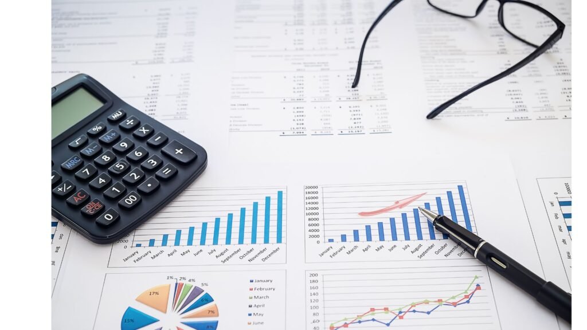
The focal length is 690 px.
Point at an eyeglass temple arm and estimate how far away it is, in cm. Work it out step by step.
Location: (503, 74)
Edge pixels: (426, 117), (563, 29)
Size in pixels = sqrt((563 - 426)^2 + (117 - 29)^2) = 163 px
Actual size ≈ 11.6 cm
Depth = focal length * actual size / size in pixels = 690 * 11.6 / 163 = 49.1 cm
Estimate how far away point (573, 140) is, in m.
0.47
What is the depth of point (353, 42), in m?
0.54
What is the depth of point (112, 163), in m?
0.45
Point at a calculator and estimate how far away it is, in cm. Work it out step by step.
Location: (113, 161)
Edge pixels: (51, 89), (156, 211)
Size in pixels = sqrt((156 - 51)^2 + (211 - 89)^2) = 161 px
Actual size ≈ 10.5 cm
Depth = focal length * actual size / size in pixels = 690 * 10.5 / 161 = 45.0 cm
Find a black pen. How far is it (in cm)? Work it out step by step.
Location: (504, 266)
Edge pixels: (418, 207), (570, 310)
Size in pixels = sqrt((570 - 418)^2 + (310 - 207)^2) = 184 px
Actual size ≈ 10.8 cm
Depth = focal length * actual size / size in pixels = 690 * 10.8 / 184 = 40.5 cm
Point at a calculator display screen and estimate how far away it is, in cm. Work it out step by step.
Location: (72, 110)
Edge pixels: (51, 126), (93, 95)
Size in pixels = sqrt((93 - 51)^2 + (126 - 95)^2) = 52 px
Actual size ≈ 3.6 cm
Depth = focal length * actual size / size in pixels = 690 * 3.6 / 52 = 47.8 cm
